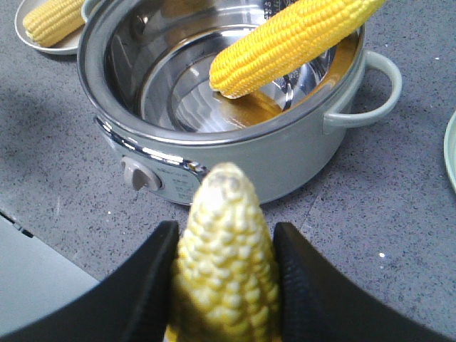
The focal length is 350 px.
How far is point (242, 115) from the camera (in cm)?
37.0
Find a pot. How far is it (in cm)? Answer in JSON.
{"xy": [146, 53], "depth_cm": 37.8}
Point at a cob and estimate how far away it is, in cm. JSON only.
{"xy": [309, 26], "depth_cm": 26.2}
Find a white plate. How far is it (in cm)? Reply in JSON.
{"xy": [67, 46], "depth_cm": 50.6}
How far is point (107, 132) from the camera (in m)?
0.280
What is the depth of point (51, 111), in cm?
45.7
